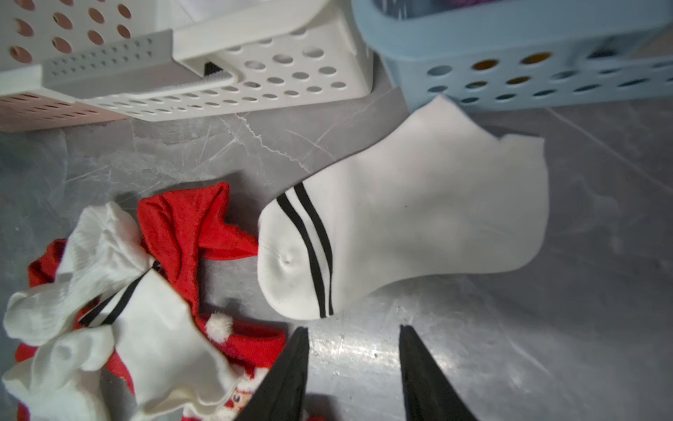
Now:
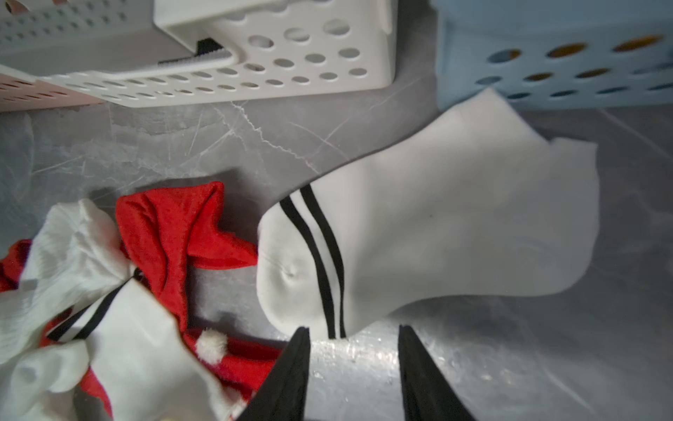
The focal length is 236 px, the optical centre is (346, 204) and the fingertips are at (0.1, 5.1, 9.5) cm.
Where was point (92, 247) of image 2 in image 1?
[117, 242]
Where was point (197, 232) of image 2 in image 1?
[206, 226]
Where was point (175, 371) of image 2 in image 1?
[188, 351]
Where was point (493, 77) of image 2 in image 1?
[439, 86]
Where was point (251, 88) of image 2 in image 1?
[251, 102]
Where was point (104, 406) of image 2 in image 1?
[126, 384]
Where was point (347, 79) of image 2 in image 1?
[330, 91]
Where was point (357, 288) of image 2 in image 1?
[344, 272]
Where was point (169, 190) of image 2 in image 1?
[183, 191]
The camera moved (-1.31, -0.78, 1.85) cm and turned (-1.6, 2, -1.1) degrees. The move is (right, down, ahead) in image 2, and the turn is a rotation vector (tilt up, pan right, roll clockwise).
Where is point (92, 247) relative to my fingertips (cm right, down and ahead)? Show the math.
Same point in image 1: (117, 242)
Lens distortion: small
Without the rotation = (117, 242) rotated by (1.6, -2, 1.1) degrees = (101, 232)
Disparity in y = 232 - 247 = -15 px
Pixels from centre = 232 - 204 = 28 px
Depth = (focal length × move down - pixels from centre × move ahead) / disparity = (236 × (-0.78) - 28 × 1.85) / (-15) = (-184.08 - 51.8) / (-15) = -235.88 / (-15) = 15.7 cm
Right of the camera ≈ -17.1 cm
Down from the camera ≈ 2.6 cm
From the fingertips = (right, down, depth) - fingertips = (-17.1, 2.6, 15.7) - (0.1, 5.1, 9.5) = (-17.2, -2.5, 6.2) cm
Between the fingers? no
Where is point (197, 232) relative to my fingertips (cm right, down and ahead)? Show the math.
Same point in image 1: (206, 226)
Lens distortion: small
Without the rotation = (206, 226) rotated by (1.6, -2, 1.1) degrees = (195, 217)
Disparity in y = 217 - 232 = -15 px
Pixels from centre = 217 - 204 = 13 px
Depth = (focal length × move down - pixels from centre × move ahead) / disparity = (236 × (-0.78) - 13 × 1.85) / (-15) = (-184.08 - 24.05) / (-15) = -208.13 / (-15) = 13.9 cm
Right of the camera ≈ -8.9 cm
Down from the camera ≈ 1.5 cm
From the fingertips = (right, down, depth) - fingertips = (-8.9, 1.5, 13.9) - (0.1, 5.1, 9.5) = (-9.0, -3.6, 4.4) cm
Between the fingers? no
